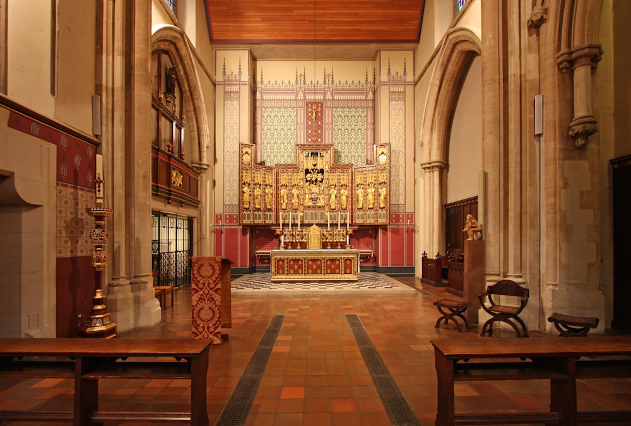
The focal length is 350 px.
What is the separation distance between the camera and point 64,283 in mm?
4844

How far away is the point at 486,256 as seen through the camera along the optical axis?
20.2 ft

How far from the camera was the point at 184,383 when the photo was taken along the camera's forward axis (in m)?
3.76

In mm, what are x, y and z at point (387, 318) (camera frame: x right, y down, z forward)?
(1351, 1988, 6598)

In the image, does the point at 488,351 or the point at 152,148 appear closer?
the point at 488,351

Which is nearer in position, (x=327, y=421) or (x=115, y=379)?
(x=327, y=421)

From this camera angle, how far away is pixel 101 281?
540 cm

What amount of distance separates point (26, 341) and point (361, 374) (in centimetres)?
320

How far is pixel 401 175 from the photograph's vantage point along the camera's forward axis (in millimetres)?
13641

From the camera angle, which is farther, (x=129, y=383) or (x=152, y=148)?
(x=152, y=148)

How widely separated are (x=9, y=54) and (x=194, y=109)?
818 cm

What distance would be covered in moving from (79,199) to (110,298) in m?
1.63

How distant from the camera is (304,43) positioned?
45.4 ft

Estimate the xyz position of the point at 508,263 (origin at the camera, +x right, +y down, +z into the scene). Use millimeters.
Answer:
(3277, 855, 5926)

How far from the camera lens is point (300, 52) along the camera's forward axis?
14.4 meters

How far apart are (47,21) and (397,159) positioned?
11281 mm

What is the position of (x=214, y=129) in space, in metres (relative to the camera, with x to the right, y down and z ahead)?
(-3.97, -3.29, 13.72)

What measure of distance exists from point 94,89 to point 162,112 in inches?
161

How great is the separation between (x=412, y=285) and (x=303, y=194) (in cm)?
528

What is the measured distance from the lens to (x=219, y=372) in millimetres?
4055

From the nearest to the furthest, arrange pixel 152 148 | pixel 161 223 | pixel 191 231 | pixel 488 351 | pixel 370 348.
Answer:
pixel 488 351 < pixel 370 348 < pixel 152 148 < pixel 161 223 < pixel 191 231

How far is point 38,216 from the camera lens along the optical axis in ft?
14.5

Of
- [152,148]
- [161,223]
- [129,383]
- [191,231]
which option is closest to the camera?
[129,383]
